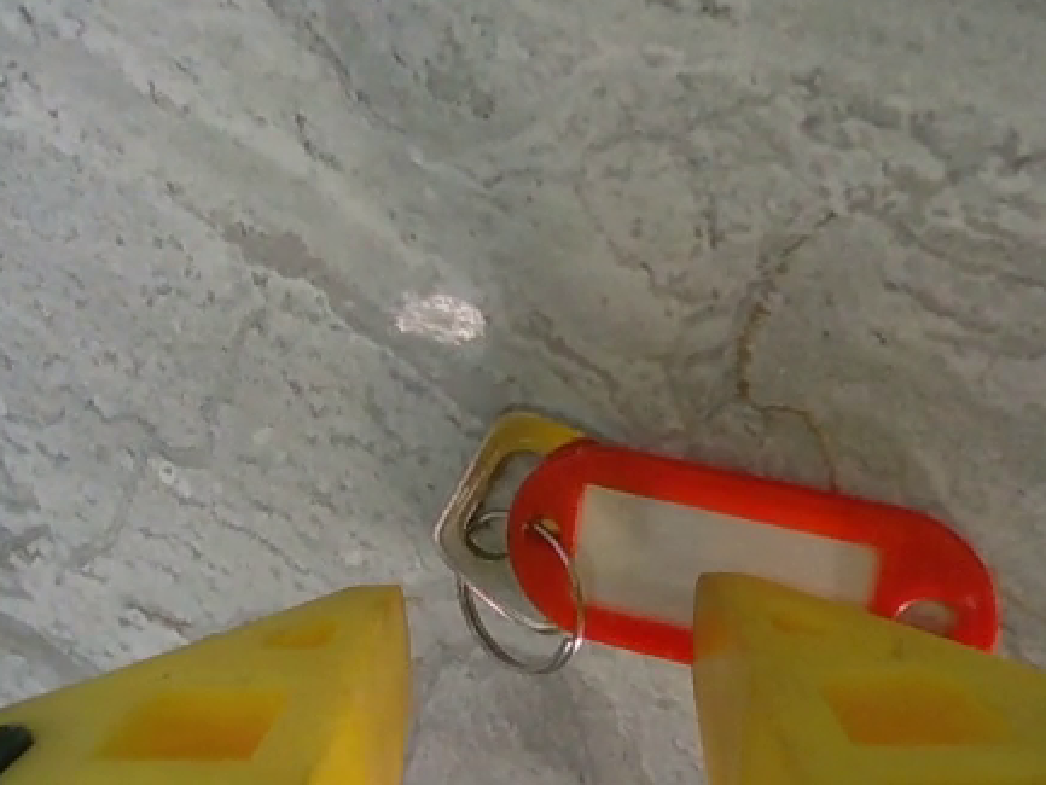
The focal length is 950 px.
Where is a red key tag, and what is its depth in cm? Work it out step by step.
Location: (643, 522)
Edge pixels: (507, 523), (996, 629)
Size in the image = sqrt((996 - 507)**2 + (629 - 523)**2) = 500 px
True size ~ 5.0 cm
Depth = focal length * true size / size in the image = 950 * 5.0 / 500 = 9.5 cm
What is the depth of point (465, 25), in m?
0.090
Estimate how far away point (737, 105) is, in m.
0.084
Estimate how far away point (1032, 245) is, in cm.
8.0
